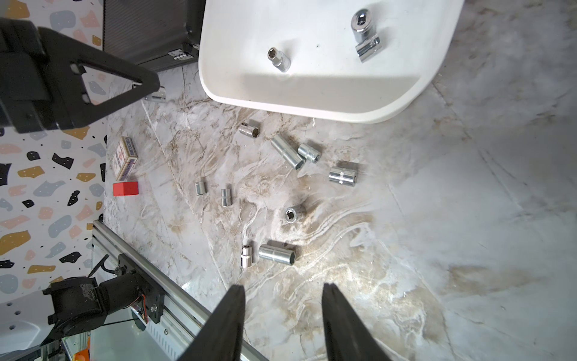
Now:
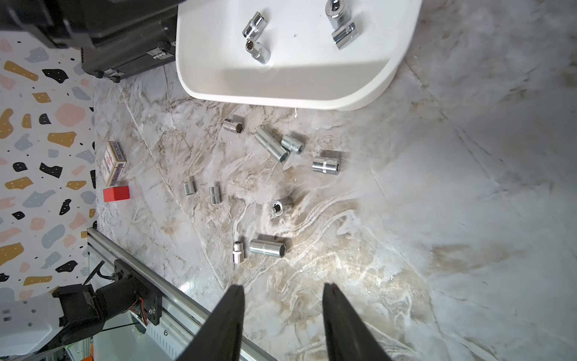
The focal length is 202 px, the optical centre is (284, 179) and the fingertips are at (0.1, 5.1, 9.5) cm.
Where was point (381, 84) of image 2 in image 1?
[406, 103]
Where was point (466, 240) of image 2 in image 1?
[485, 262]
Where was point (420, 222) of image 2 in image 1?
[437, 240]
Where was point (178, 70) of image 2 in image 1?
[200, 72]
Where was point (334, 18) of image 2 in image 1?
[359, 32]
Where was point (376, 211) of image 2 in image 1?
[391, 226]
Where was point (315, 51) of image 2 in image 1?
[337, 63]
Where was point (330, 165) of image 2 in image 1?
[347, 176]
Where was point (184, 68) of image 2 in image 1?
[205, 70]
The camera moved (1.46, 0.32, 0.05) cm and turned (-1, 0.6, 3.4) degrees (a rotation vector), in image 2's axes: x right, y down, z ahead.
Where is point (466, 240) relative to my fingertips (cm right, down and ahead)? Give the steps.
Match in image 1: (485, 262)
Lens distortion: small
Without the rotation = (485, 262) rotated by (1, -0.6, -3.4) degrees = (484, 245)
Disparity in x = 484 - 466 = 18 px
Pixels from centre = 484 - 284 = 200 px
Depth = (focal length · move right - pixels from centre · move ahead) / disparity = (202 · 1.46 - 200 · 0.05) / 18 = (294.92 - 10) / 18 = 284.92 / 18 = 15.8 cm
Right of the camera ≈ 14.3 cm
Down from the camera ≈ 4.5 cm
From the fingertips = (right, down, depth) - fingertips = (14.3, 4.5, 15.8) - (0.1, 5.1, 9.5) = (14.2, -0.6, 6.3) cm
Is that point where the fingertips would close? no
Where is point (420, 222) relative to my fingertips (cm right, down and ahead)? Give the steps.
Match in image 1: (437, 240)
Lens distortion: small
Without the rotation = (437, 240) rotated by (1, -0.6, -3.4) degrees = (436, 227)
Disparity in x = 436 - 420 = 16 px
Pixels from centre = 436 - 284 = 152 px
Depth = (focal length · move right - pixels from centre · move ahead) / disparity = (202 · 1.46 - 152 · 0.05) / 16 = (294.92 - 7.6) / 16 = 287.32 / 16 = 18.0 cm
Right of the camera ≈ 12.2 cm
Down from the camera ≈ 3.6 cm
From the fingertips = (right, down, depth) - fingertips = (12.2, 3.6, 18.0) - (0.1, 5.1, 9.5) = (12.1, -1.5, 8.5) cm
Is that point where the fingertips would close? no
